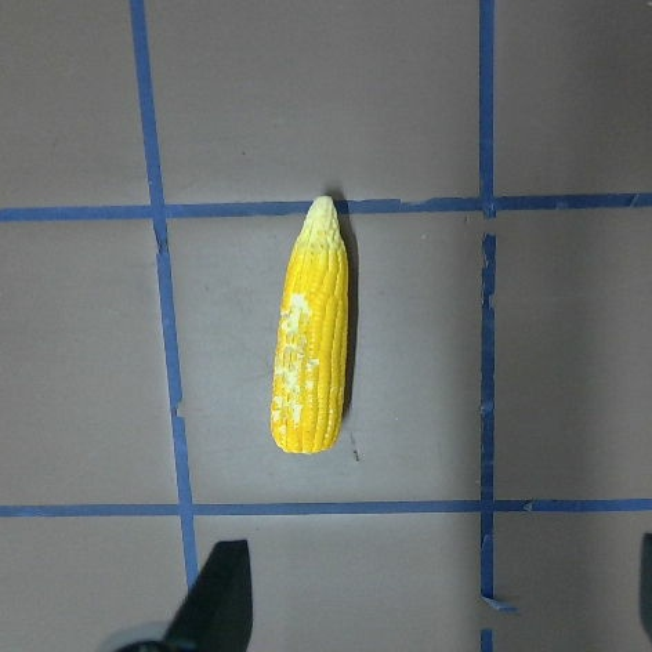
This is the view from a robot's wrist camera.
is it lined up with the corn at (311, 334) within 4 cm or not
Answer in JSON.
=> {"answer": false}
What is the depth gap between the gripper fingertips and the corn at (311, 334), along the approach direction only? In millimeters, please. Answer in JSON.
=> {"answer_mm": 235}
